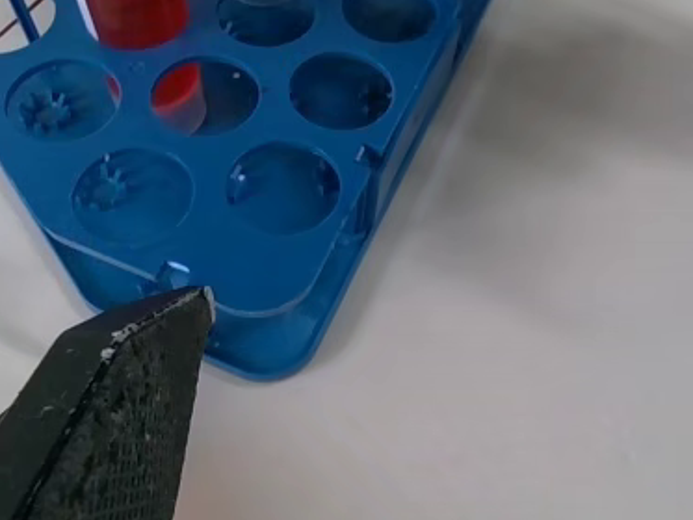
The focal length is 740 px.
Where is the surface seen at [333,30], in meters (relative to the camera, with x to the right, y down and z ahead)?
(-0.004, -0.067, 0.213)

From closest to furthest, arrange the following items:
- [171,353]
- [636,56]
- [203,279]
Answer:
1. [171,353]
2. [203,279]
3. [636,56]

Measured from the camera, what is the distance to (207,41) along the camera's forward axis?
8.21 inches

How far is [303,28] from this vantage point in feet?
0.729

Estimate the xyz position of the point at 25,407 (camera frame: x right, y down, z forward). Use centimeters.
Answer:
(-2.9, 1.3, 6.8)

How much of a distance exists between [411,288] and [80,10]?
0.123 meters

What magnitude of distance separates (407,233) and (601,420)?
0.080 m

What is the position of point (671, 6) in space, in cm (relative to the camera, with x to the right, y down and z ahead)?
(13.1, -10.3, 28.6)

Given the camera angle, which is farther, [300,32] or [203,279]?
[300,32]

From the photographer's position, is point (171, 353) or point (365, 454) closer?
point (171, 353)

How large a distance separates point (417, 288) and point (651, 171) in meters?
0.095

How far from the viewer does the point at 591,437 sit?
0.199 meters

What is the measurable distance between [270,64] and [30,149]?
66 millimetres

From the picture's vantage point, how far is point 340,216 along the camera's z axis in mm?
182

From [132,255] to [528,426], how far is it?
4.48 inches

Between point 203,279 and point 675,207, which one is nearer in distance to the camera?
point 203,279

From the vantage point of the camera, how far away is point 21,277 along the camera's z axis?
21.8 cm

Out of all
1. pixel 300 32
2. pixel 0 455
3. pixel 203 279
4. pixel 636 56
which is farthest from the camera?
pixel 636 56

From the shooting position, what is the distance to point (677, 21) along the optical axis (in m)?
0.282

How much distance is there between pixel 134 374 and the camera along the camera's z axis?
0.077 meters

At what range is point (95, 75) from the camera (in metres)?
0.207

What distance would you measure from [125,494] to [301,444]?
12.6 centimetres

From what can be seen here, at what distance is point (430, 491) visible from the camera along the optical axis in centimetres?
19.1
